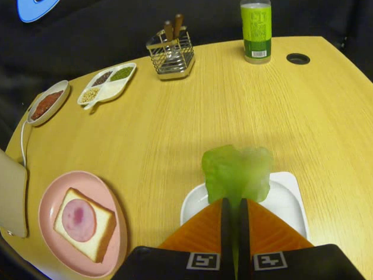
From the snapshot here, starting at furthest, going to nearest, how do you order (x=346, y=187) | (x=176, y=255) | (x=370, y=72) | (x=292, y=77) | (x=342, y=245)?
(x=370, y=72)
(x=292, y=77)
(x=346, y=187)
(x=342, y=245)
(x=176, y=255)

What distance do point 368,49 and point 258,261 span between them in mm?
849

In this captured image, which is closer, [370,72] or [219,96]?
[219,96]

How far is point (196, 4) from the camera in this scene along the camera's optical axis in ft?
1.41

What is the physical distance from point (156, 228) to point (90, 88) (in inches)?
17.26

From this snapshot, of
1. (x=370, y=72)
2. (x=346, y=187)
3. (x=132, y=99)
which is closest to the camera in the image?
(x=346, y=187)

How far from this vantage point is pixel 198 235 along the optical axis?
9.7cm

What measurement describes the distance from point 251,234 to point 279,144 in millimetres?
178

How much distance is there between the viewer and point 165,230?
212 millimetres

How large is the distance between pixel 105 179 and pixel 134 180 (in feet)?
0.18

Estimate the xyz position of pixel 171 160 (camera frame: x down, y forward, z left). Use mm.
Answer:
(32, 274, 21)

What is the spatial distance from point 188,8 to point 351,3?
1.967 feet

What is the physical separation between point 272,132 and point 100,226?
281mm

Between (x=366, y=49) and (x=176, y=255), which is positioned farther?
(x=366, y=49)

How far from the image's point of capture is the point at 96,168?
305mm

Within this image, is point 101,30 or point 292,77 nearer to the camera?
point 292,77

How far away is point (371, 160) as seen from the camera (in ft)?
0.55

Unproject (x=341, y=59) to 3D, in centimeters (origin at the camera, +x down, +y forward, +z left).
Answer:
(-21.3, 30.4, -34.5)

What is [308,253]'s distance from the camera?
0.189 ft

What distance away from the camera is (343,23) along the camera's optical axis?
0.42m

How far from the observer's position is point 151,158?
11.27 inches

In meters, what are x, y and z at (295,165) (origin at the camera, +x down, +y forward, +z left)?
(0.038, 0.209, -0.131)

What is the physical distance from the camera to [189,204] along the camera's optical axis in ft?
0.71
